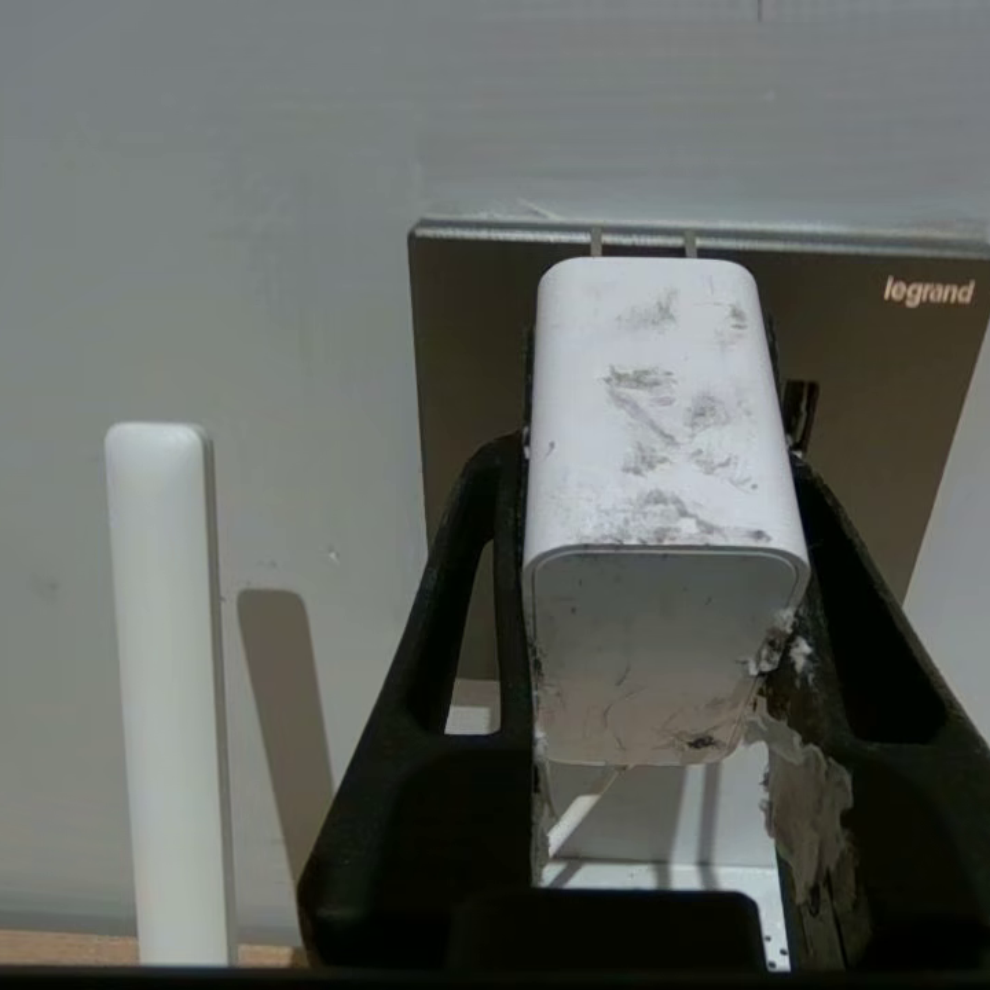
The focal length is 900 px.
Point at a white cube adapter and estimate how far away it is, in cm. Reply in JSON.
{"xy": [666, 558], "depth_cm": 9.2}
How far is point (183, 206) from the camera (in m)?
0.138
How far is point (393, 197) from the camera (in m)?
0.136
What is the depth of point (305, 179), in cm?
13.5
